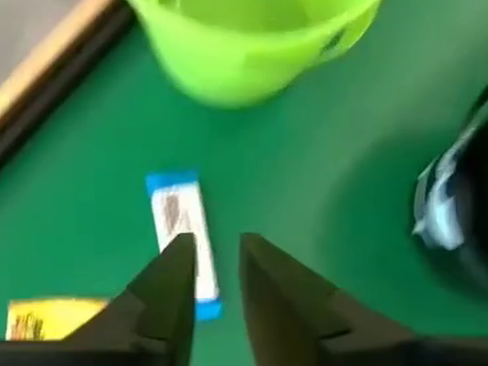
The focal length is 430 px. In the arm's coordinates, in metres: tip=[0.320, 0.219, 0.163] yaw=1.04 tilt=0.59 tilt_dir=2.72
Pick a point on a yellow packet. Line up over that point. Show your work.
Yellow packet: pixel (44, 320)
Spot straight below the gripper: (218, 272)
Error right in the picture ~ -0.108 m
Error up in the picture ~ -0.029 m
Picture right, in the arm's axes = (cos(yaw), sin(yaw)) = (cos(1.04), sin(1.04)) = (0.506, 0.862)
Picture up, in the arm's axes = (-sin(yaw), cos(yaw)) = (-0.862, 0.506)
Move = error right * picture right + error up * picture up = -0.108 * (0.506, 0.862) + (-0.029) * (-0.862, 0.506) = (-0.030, -0.108) m
New position = tip + move = (0.320, 0.219) + (-0.030, -0.108) = (0.290, 0.111) m
Distance to move = sqrt((-0.030)**2 + (-0.108)**2) = 0.112 m
Already lined up (within 0.02 m)? 0.112 >= 0.02, so no
